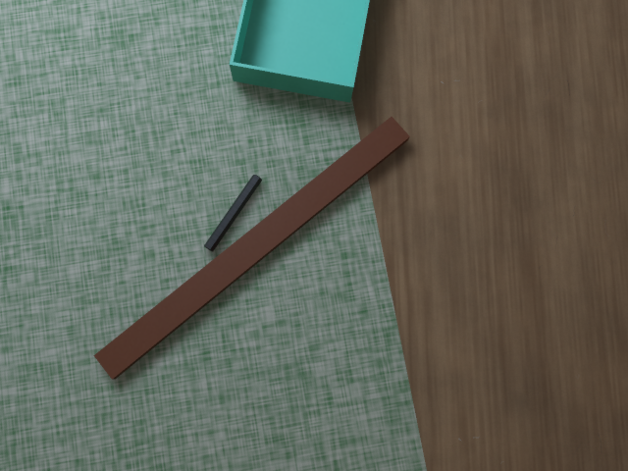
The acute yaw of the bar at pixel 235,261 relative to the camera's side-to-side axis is 40°.
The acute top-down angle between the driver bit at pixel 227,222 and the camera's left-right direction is 57°.
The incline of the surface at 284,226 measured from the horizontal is 0°.
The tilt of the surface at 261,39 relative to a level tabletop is 0°.
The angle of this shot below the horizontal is 79°.
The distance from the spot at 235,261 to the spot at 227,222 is 3 cm.
